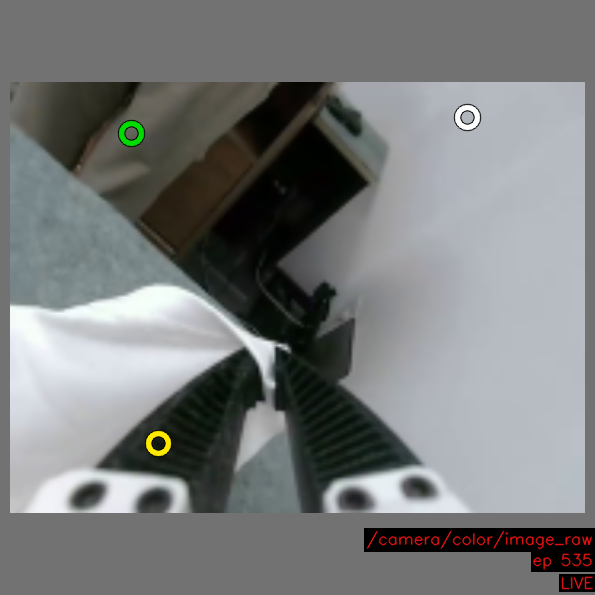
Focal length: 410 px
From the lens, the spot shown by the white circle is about 41.4 inches away.
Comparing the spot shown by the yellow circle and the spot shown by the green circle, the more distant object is the spot shown by the green circle.
